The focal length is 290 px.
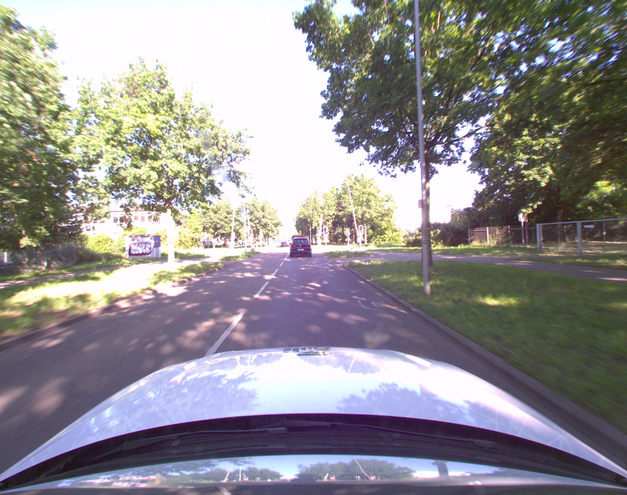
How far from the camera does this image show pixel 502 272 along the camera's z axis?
30.6ft

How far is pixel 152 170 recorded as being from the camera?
570 inches

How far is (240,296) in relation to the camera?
26.3ft

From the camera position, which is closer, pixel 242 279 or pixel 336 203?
pixel 242 279

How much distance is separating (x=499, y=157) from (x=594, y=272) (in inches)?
239

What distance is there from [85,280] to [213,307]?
8542mm

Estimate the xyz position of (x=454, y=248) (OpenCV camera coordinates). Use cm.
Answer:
(1166, 7, 2461)

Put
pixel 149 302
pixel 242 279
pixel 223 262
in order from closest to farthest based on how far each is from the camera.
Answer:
pixel 149 302, pixel 242 279, pixel 223 262

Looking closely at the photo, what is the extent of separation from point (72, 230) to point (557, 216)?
1648 inches

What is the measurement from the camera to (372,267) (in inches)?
516

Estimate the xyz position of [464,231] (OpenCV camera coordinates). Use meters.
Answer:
(14.44, -1.52, 28.52)

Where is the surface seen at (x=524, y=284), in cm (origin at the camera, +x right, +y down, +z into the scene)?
(549, 94, 787)

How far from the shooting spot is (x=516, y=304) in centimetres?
594

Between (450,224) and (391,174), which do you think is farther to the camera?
(450,224)

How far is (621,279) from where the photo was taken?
793 cm

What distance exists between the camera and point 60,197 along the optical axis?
1672 centimetres

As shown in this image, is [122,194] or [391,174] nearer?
[391,174]

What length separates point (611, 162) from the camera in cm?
1308

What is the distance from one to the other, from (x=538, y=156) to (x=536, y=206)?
647 cm

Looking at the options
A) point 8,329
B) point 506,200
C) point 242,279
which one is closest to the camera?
point 8,329

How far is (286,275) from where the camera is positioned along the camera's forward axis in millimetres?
12334

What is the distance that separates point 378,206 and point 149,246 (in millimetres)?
34014

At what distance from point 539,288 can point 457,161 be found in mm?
7143
